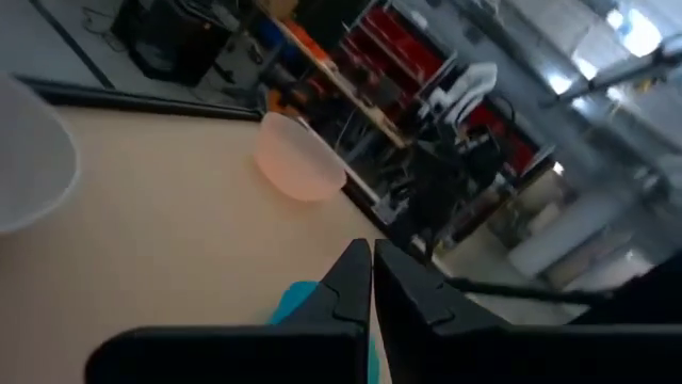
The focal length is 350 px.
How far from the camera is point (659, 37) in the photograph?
10.097 ft

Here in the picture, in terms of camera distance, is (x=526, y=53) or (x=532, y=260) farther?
(x=532, y=260)

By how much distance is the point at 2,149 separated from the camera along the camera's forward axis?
0.242 m

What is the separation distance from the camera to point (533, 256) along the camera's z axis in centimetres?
401.3

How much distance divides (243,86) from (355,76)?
1100 millimetres

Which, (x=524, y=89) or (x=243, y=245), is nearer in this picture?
(x=243, y=245)

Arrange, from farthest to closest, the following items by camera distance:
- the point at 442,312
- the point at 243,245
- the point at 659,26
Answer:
the point at 659,26
the point at 243,245
the point at 442,312

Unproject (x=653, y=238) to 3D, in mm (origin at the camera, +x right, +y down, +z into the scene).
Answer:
(3322, 458, 3655)

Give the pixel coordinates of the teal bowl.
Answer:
(289, 305)

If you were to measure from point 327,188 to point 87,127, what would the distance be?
336mm

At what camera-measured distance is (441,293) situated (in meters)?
0.069

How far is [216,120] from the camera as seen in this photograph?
0.604 metres

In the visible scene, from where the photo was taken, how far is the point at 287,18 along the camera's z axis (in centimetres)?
316.2

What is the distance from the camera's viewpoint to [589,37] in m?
3.211

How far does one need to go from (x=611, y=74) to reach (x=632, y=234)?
5.684 feet

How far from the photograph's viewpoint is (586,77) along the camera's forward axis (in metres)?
3.342

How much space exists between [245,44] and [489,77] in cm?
223.7

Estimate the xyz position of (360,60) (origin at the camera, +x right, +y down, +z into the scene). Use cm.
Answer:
(16.7, -132.3, 337.0)
